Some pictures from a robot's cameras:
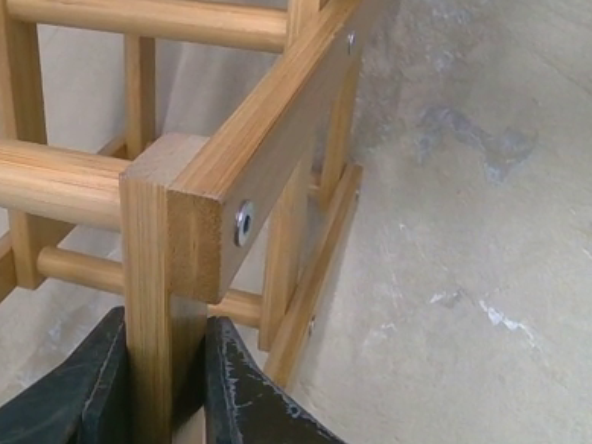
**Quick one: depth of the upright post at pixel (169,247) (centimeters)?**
10.5 centimeters

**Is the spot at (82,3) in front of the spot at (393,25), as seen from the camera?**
yes

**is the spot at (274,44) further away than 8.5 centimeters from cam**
yes

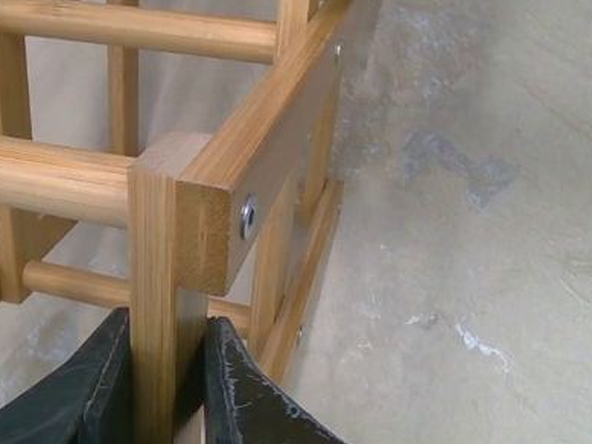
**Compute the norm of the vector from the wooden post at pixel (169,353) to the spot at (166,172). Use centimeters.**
3.4 centimeters

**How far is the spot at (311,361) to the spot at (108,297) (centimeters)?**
11.8 centimeters

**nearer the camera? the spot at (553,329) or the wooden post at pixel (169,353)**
the wooden post at pixel (169,353)

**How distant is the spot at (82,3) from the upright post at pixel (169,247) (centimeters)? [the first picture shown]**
12.7 centimeters

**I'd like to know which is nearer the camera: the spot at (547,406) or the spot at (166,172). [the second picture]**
the spot at (166,172)

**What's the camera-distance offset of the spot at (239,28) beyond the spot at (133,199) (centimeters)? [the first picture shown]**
8.9 centimeters

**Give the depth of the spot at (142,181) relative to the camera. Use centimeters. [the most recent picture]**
10.3 centimeters

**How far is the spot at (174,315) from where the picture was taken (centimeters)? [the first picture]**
11.2 centimeters

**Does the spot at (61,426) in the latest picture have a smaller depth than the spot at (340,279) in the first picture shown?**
yes

